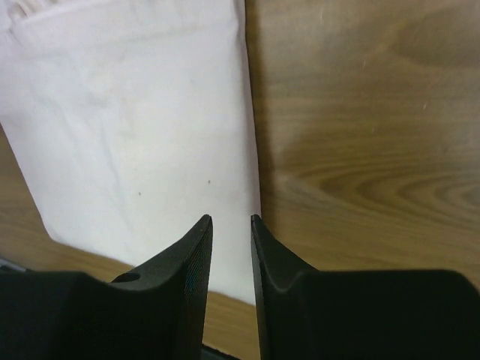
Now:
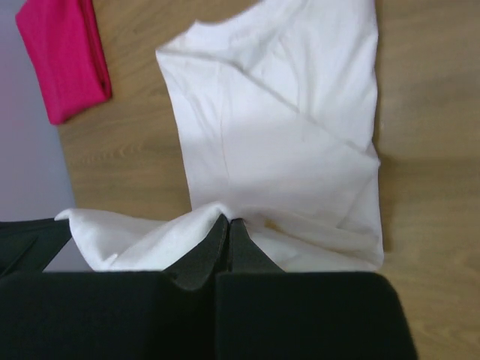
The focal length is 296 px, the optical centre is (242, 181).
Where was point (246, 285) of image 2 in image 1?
on the gripper
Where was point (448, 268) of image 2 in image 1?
[365, 80]
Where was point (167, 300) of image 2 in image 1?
on the gripper
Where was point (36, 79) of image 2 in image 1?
out of view
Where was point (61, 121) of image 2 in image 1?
out of view
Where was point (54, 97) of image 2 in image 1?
out of view
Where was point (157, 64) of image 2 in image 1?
out of view
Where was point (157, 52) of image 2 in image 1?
out of view
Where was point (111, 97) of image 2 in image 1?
out of view
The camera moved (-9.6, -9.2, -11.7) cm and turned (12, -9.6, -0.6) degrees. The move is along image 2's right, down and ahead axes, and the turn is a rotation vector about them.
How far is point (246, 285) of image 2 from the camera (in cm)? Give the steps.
Match in image 1: it moves with the camera, so can't triangulate
Estimated depth ~ 3.3 cm
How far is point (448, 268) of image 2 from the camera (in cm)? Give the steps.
Match in image 1: (365, 80)
Lens distortion: small
Corrected for the turn = (365, 80) rotated by (-12, 9.6, 0.6) degrees = (421, 141)
Parallax in y = 141 - 268 = -127 px
Pixels from centre = 141 - 181 = -40 px
Depth = (focal length * move down - pixels from centre * move ahead) / parallax = (296 * (-9.2) - (-40) * (-11.7)) / (-127) = (-2723.2 - 468) / (-127) = -3191.2 / (-127) = 25.1 cm
